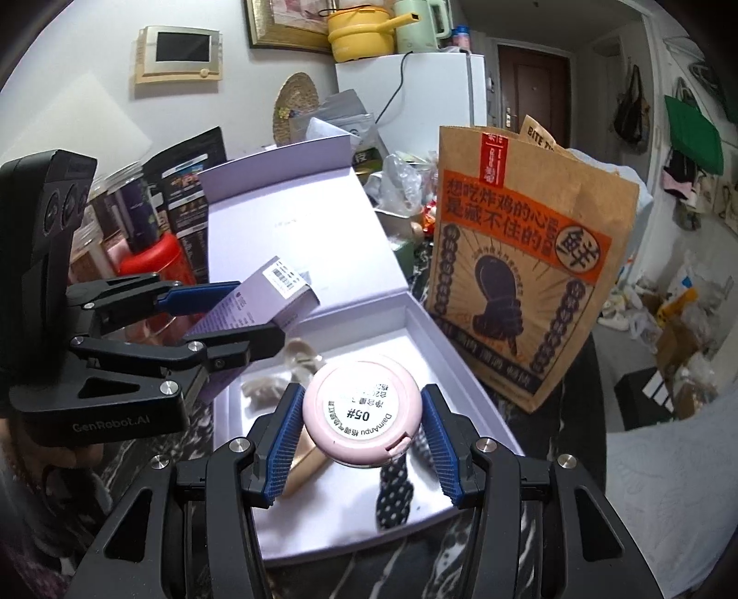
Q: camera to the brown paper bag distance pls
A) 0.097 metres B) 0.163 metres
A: B
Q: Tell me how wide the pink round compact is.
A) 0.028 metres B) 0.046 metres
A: B
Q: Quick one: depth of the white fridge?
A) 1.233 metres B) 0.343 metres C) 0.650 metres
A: C
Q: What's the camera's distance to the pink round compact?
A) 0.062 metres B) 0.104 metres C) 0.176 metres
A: B
